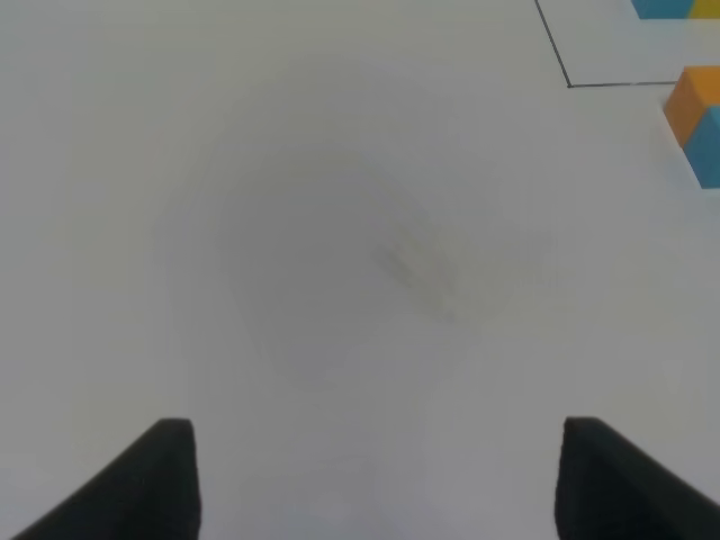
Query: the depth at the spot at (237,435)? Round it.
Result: The spot at (237,435) sits about 36 cm away.
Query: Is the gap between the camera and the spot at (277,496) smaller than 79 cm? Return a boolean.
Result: True
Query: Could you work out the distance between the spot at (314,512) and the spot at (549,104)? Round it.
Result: The distance is about 34 cm.
